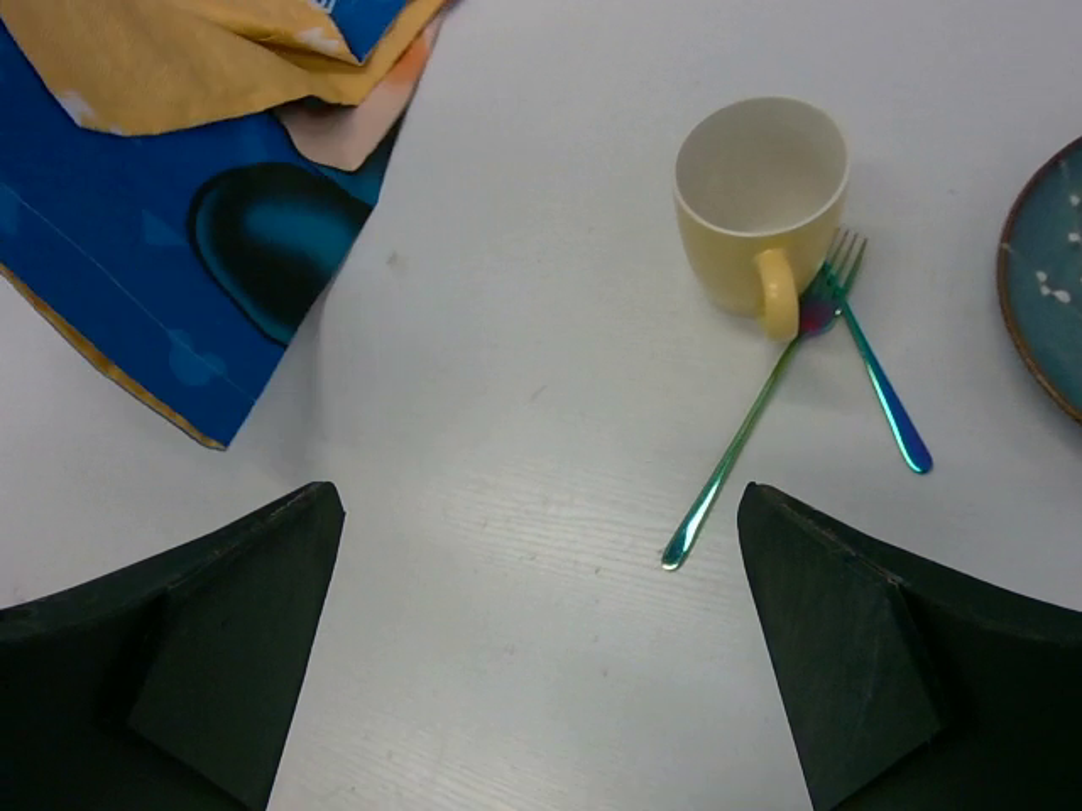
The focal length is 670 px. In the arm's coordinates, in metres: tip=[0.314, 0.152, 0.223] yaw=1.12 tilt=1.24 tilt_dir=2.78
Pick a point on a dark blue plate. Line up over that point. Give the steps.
Dark blue plate: at (1042, 232)
Where the gripper would land: (654, 592)
Error right in the picture ≈ 0.211 m
Error up in the picture ≈ 0.168 m
Picture right, in the arm's axes = (cos(yaw), sin(yaw)) = (cos(1.12), sin(1.12)) = (0.436, 0.900)
Picture up, in the arm's axes = (-sin(yaw), cos(yaw)) = (-0.900, 0.436)
Move = error right × picture right + error up × picture up = 0.211 × (0.436, 0.900) + 0.168 × (-0.900, 0.436) = (-0.059, 0.263) m
New position = tip + move = (0.314, 0.152) + (-0.059, 0.263) = (0.255, 0.415) m
Length of the move = √((-0.059)² + 0.263²) = 0.270 m
Already lined up (within 0.02 m)? 0.270 ≥ 0.02, so no
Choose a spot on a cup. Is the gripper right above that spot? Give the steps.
Cup: at (765, 168)
Where the gripper would land: (654, 592)
Error right in the picture ≈ 0.078 m
Error up in the picture ≈ 0.201 m
Picture right, in the arm's axes = (cos(yaw), sin(yaw)) = (cos(1.12), sin(1.12)) = (0.436, 0.900)
Picture up, in the arm's axes = (-sin(yaw), cos(yaw)) = (-0.900, 0.436)
Move = error right × picture right + error up × picture up = 0.078 × (0.436, 0.900) + 0.201 × (-0.900, 0.436) = (-0.147, 0.158) m
New position = tip + move = (0.314, 0.152) + (-0.147, 0.158) = (0.167, 0.310) m
Length of the move = √((-0.147)² + 0.158²) = 0.216 m
Lined up (within 0.02 m)? 0.216 ≥ 0.02, so no
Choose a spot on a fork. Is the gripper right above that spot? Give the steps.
Fork: at (824, 299)
Where the gripper would land: (654, 592)
Error right in the picture ≈ 0.106 m
Error up in the picture ≈ 0.153 m
Picture right, in the arm's axes = (cos(yaw), sin(yaw)) = (cos(1.12), sin(1.12)) = (0.436, 0.900)
Picture up, in the arm's axes = (-sin(yaw), cos(yaw)) = (-0.900, 0.436)
Move = error right × picture right + error up × picture up = 0.106 × (0.436, 0.900) + 0.153 × (-0.900, 0.436) = (-0.091, 0.162) m
New position = tip + move = (0.314, 0.152) + (-0.091, 0.162) = (0.223, 0.314) m
Length of the move = √((-0.091)² + 0.162²) = 0.186 m
Lined up (within 0.02 m)? 0.186 ≥ 0.02, so no
